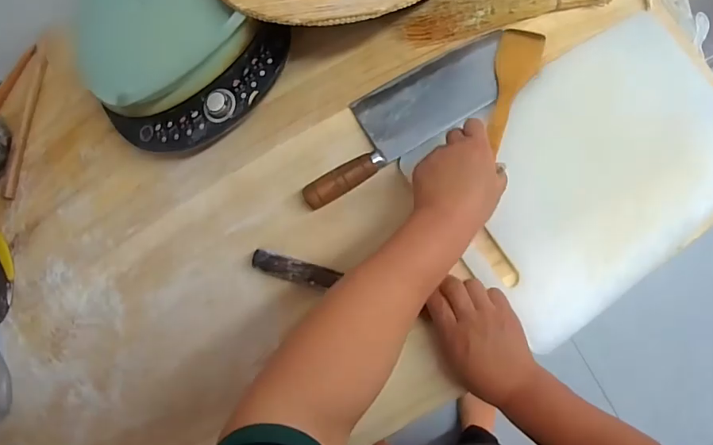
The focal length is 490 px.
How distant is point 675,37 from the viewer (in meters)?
0.562

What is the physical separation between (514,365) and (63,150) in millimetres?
693

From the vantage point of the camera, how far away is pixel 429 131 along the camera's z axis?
22.53 inches

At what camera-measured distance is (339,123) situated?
23.86 inches

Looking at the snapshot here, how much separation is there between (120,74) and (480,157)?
0.464 metres

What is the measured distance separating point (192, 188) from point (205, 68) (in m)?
0.162

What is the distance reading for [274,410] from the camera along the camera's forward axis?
0.306 metres

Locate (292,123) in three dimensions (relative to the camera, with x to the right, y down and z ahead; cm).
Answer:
(-8.6, -12.6, 62.0)

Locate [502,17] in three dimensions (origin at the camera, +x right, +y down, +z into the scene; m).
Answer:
(0.184, -0.273, 0.583)

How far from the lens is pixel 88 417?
0.580 m

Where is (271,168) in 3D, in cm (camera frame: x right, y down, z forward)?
(-10.8, -6.6, 60.7)

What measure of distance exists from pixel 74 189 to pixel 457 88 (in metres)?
0.567

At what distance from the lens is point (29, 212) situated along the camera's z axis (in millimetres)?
645

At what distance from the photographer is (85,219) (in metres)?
0.637

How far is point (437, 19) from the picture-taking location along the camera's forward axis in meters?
0.597

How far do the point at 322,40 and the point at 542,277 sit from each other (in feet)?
1.389

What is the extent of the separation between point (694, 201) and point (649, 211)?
71 millimetres

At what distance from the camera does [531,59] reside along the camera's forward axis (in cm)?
57.2
